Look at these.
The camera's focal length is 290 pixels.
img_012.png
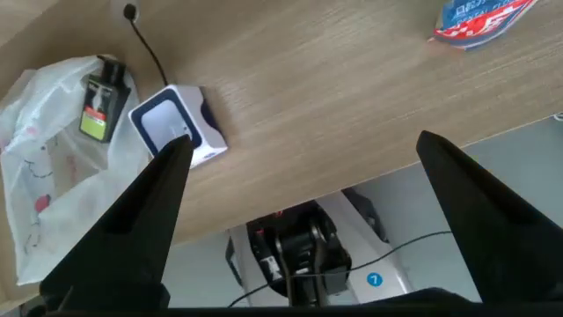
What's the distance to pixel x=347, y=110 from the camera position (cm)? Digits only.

39.4

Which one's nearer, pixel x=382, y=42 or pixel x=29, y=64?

pixel x=382, y=42

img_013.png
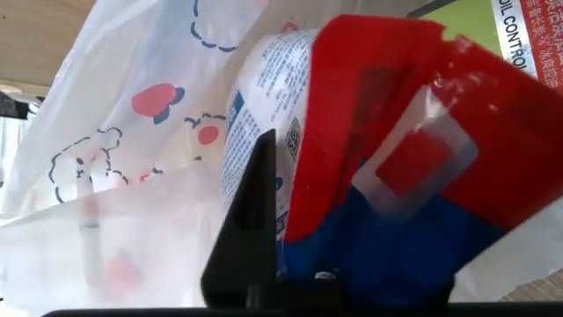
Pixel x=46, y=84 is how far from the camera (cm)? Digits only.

41.1

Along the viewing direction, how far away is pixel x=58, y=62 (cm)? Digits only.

40.3

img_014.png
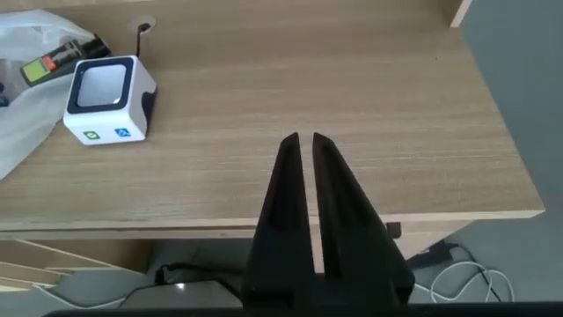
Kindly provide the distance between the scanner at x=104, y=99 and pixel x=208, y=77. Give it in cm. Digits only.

15.5

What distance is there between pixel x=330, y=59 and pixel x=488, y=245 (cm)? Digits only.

98.4

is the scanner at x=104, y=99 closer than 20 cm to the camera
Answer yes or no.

No.

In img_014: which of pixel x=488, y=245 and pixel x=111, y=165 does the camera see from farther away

pixel x=488, y=245

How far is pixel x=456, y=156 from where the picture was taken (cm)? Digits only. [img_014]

37.6

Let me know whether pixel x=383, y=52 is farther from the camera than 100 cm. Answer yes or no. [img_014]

No.

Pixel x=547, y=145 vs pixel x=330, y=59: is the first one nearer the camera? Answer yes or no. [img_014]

No.

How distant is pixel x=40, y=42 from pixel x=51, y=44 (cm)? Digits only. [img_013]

1.1

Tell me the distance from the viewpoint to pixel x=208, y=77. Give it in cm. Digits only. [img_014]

46.3

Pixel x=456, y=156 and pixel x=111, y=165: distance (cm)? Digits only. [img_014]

46.6

